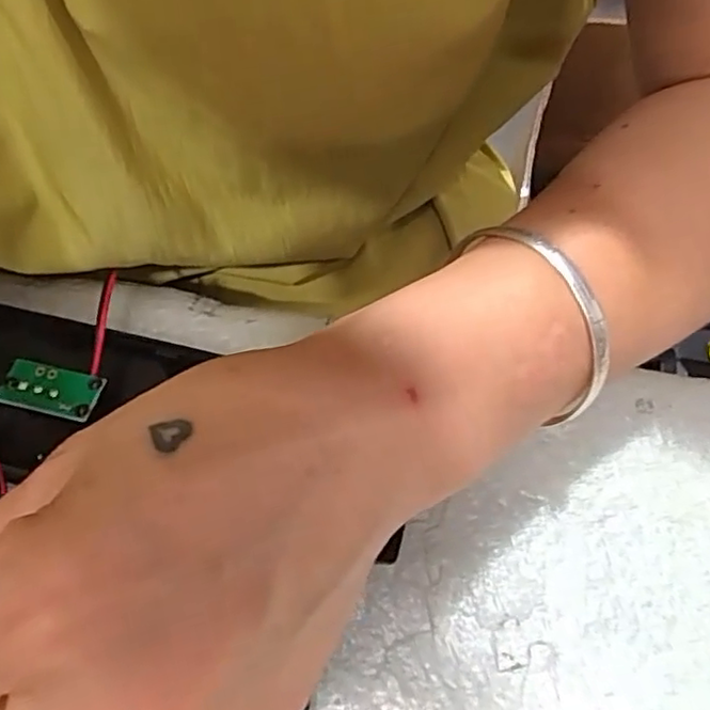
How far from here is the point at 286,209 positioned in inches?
9.22

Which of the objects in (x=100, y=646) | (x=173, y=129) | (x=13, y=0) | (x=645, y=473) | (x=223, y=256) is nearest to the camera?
(x=100, y=646)

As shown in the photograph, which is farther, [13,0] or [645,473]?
[645,473]

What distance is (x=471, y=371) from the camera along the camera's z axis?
0.498 ft

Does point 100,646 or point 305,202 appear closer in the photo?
point 100,646

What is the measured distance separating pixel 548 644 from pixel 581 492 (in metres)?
0.04

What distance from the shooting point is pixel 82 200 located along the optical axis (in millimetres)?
194

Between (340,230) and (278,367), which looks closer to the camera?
(278,367)

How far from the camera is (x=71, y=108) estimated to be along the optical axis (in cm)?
16.5

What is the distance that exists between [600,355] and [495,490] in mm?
59

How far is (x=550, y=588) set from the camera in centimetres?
19.8

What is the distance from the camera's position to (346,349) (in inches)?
5.90

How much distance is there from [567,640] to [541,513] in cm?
3.5

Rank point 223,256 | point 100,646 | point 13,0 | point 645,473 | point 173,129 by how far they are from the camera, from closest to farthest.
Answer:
point 100,646
point 13,0
point 173,129
point 645,473
point 223,256

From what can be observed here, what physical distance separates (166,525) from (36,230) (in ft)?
0.45

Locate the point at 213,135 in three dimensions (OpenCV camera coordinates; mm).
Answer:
(-40, -62, 190)

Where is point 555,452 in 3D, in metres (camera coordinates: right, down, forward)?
(0.062, 0.030, 0.211)

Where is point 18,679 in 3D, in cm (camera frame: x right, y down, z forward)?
(-5.1, 4.9, 10.6)

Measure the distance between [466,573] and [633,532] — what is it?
51mm

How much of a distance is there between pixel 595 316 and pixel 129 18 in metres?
0.13

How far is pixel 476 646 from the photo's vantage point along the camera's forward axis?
195mm

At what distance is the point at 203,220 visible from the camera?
21.8 centimetres

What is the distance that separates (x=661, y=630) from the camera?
0.19 metres
